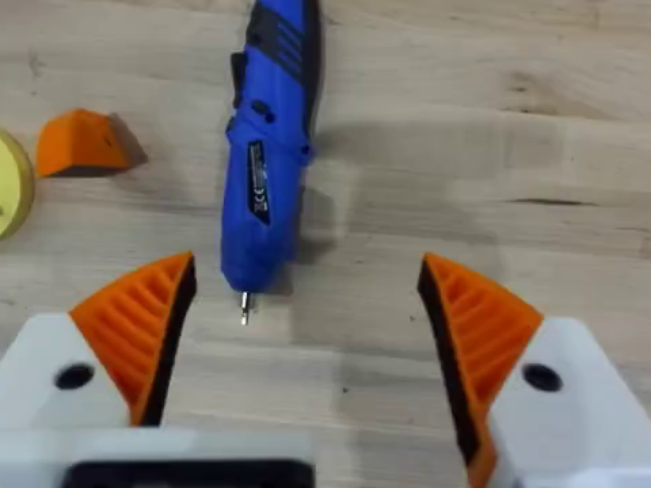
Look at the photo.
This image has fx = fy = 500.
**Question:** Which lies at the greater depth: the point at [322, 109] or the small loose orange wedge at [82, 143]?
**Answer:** point at [322, 109]

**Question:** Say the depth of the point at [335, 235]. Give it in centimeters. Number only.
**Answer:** 35.5

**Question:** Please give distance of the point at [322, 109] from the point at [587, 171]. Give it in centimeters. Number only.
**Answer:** 19.1

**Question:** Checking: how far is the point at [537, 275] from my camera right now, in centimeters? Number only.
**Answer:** 36.7

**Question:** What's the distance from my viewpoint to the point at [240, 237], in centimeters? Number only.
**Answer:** 30.9

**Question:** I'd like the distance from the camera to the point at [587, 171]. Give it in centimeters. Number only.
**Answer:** 35.8

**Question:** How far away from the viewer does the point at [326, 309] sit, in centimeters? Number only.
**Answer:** 36.2

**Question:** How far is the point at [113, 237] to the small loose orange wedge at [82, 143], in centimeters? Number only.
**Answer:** 9.2

